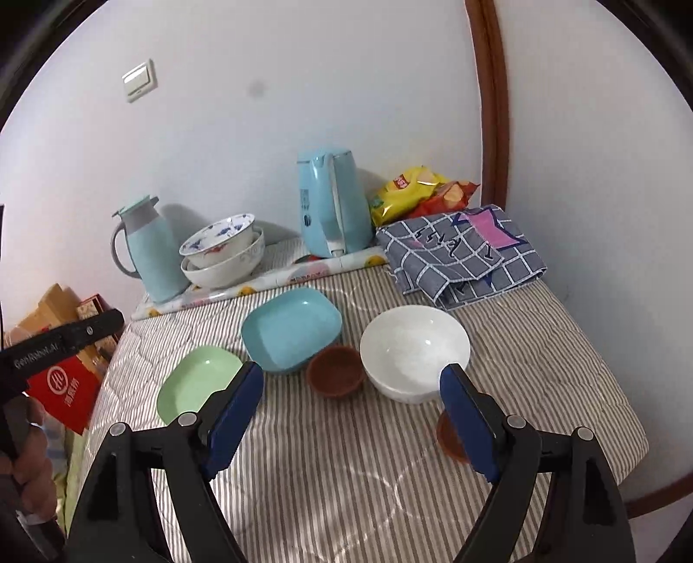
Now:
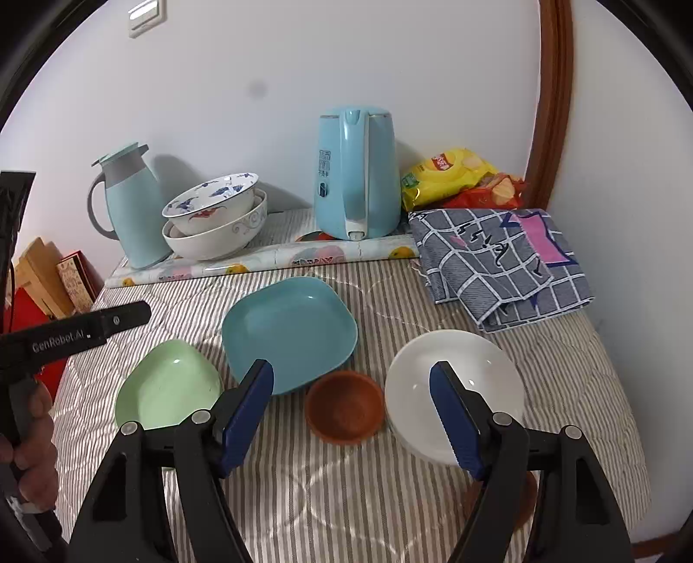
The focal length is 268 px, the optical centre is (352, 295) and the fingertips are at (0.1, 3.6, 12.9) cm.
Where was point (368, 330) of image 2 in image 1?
[352, 321]
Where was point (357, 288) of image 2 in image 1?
[341, 292]
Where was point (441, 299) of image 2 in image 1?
[407, 290]
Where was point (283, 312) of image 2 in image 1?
[285, 316]
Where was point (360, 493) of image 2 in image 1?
[355, 437]
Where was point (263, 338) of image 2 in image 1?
[273, 336]
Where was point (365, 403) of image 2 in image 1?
[353, 366]
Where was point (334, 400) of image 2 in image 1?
[329, 366]
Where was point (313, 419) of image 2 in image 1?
[314, 383]
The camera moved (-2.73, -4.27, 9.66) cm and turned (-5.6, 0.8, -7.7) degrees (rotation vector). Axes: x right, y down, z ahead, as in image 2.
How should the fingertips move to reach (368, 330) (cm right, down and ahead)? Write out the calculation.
In image 1: (352, 321)
Lens distortion: small
With the camera's turn undone = (352, 321) rotated by (5.6, -0.8, 7.7) degrees = (347, 294)
Shift in y = 294 - 330 = -36 px
Pixels from centre = 294 - 295 = -1 px
Depth = (focal length · move down - pixels from centre · move ahead) / shift = (268 · (-4.27) - (-1) · 9.66) / (-36) = (-1144.36 - (-9.66)) / (-36) = -1134.7 / (-36) = 31.5 cm
Right of the camera = (x - centre x) · depth / focal length = (368 - 352) · 31.5 / 268 = 1.9 cm
Down from the camera = (y - centre y) · depth / focal length = (330 - 295) · 31.5 / 268 = 4.1 cm
From the fingertips = (right, down, depth) - fingertips = (1.9, 4.1, 31.5) - (0.1, 3.6, 12.9) = (1.8, 0.5, 18.6) cm
If I closed now, would that point be between the fingertips? no
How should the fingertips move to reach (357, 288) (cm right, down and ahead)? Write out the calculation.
In image 1: (341, 292)
Lens distortion: small
With the camera's turn undone = (341, 292) rotated by (5.6, -0.8, 7.7) degrees = (339, 264)
Shift in y = 264 - 288 = -24 px
Pixels from centre = 264 - 295 = -31 px
Depth = (focal length · move down - pixels from centre · move ahead) / shift = (268 · (-4.27) - (-31) · 9.66) / (-24) = (-1144.36 - (-299.46)) / (-24) = -844.9 / (-24) = 35.2 cm
Right of the camera = (x - centre x) · depth / focal length = (357 - 352) · 35.2 / 268 = 0.7 cm
Down from the camera = (y - centre y) · depth / focal length = (288 - 295) · 35.2 / 268 = -0.9 cm
From the fingertips = (right, down, depth) - fingertips = (0.7, -0.9, 35.2) - (0.1, 3.6, 12.9) = (0.6, -4.5, 22.3) cm
If I closed now, would that point be between the fingertips? no
